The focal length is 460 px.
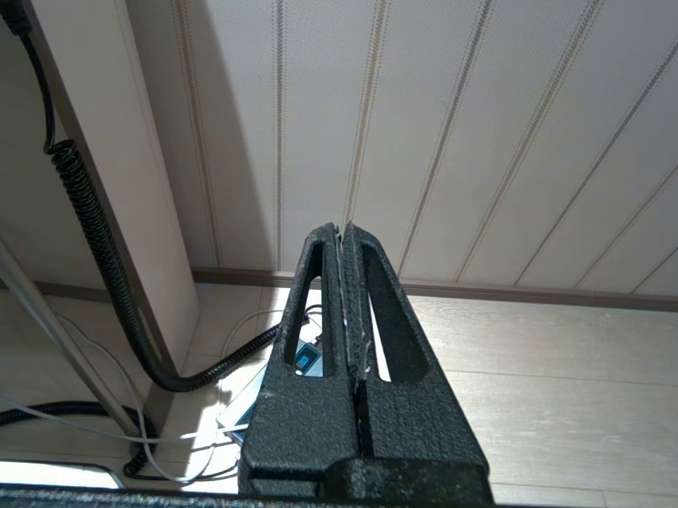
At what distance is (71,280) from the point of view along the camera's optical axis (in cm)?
90.1

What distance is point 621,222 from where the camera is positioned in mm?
853

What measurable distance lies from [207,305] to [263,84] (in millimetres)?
508

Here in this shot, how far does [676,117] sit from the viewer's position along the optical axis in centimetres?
69.1

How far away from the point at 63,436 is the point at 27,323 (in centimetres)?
27.8

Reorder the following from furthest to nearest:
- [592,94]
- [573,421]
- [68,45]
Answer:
[573,421]
[592,94]
[68,45]

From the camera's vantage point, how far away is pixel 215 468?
752 mm

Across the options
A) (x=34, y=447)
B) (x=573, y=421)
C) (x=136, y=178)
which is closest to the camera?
(x=136, y=178)

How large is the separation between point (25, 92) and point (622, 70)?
0.80 m

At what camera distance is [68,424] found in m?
0.75

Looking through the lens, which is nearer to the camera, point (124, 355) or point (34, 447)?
point (34, 447)

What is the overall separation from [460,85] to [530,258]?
0.43 m

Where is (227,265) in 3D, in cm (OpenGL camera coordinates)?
(-24.3, -2.5, -96.6)

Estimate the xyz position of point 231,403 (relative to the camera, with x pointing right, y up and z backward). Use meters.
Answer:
(-0.201, -0.278, -0.827)

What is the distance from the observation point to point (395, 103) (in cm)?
67.3

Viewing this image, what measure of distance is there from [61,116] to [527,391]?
883mm

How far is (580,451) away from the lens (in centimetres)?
83.3

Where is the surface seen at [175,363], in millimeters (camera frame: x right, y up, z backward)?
(-294, -198, -793)

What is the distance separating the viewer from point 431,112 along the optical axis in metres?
0.68

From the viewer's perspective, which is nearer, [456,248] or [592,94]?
[592,94]

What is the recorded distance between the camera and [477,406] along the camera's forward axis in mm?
870

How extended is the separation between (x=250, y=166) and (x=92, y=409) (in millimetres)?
525

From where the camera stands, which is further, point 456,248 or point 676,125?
point 456,248
